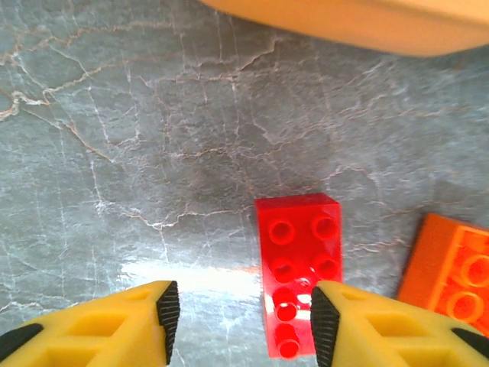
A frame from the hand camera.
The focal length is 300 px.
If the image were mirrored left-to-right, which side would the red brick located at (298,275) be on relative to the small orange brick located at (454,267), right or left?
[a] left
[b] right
b
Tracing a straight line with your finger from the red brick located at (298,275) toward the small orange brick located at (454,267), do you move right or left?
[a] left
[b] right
b
